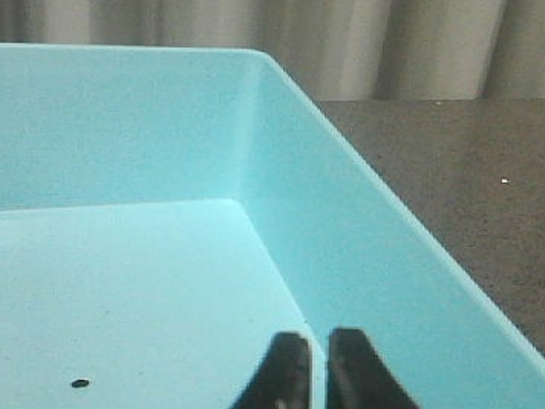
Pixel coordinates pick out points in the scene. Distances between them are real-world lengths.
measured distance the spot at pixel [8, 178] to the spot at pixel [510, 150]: 405 mm
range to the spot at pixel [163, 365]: 350 mm
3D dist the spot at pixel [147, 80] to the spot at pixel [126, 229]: 86 mm
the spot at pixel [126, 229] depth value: 442 mm
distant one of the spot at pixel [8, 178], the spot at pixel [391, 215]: the spot at pixel [8, 178]
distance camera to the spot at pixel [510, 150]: 634 mm
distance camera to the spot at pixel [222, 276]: 412 mm
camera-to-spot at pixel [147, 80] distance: 426 mm
